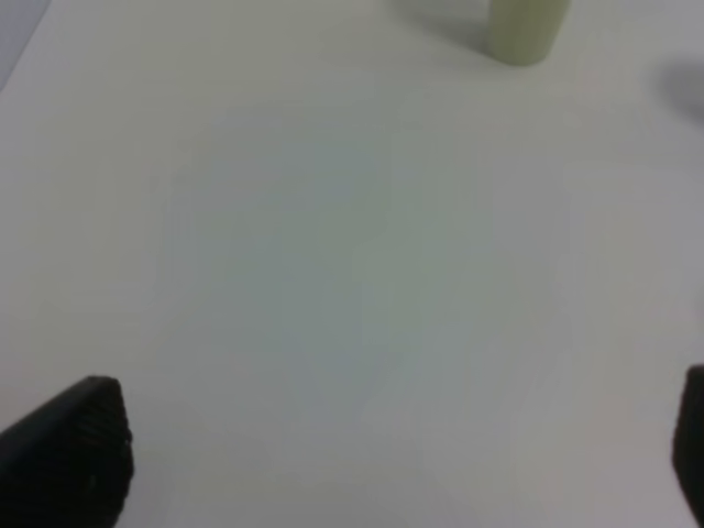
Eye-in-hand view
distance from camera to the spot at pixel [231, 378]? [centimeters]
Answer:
31.8 cm.
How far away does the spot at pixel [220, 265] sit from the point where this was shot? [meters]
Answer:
0.362 m.
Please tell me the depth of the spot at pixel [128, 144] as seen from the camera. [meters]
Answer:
0.423 m.
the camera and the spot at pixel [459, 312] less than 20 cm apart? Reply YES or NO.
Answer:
NO.
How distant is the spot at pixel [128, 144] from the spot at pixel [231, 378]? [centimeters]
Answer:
18.6 cm.
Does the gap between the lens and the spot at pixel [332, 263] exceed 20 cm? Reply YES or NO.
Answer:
YES.
